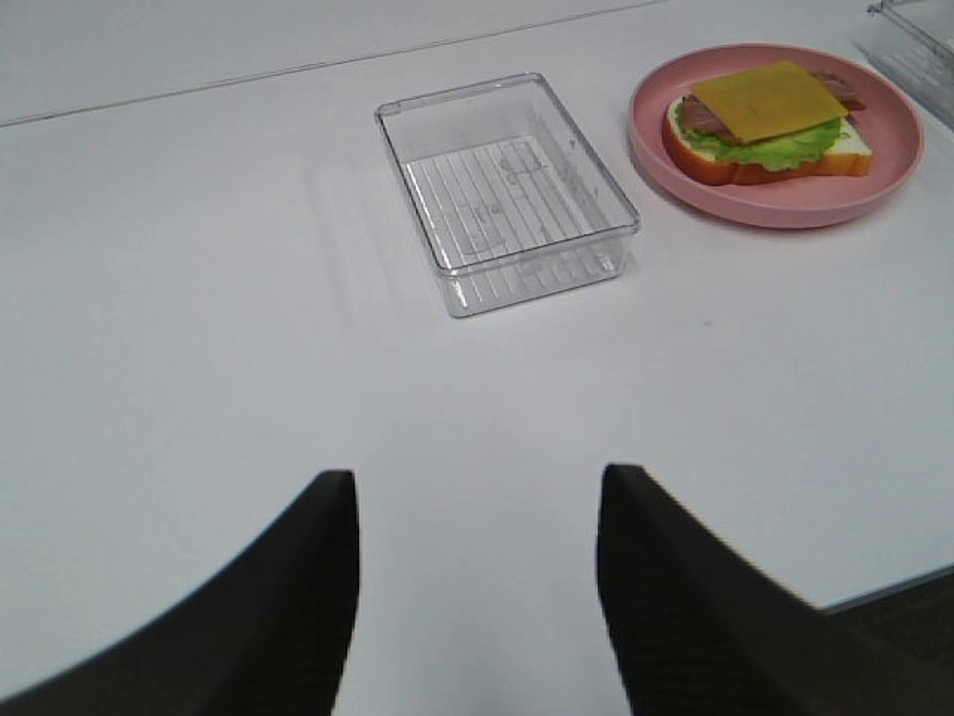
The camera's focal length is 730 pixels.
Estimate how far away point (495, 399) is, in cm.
43.4
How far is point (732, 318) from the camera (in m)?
0.467
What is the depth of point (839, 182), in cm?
53.8
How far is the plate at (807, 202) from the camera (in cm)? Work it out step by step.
Real size ~ 20.3 cm
Opposite edges: (631, 135), (921, 135)
Size in pixels = 921 - 631 = 290 px
Distance = focal length * real size / size in pixels = 730 * 20.3 / 290 = 51.1 cm
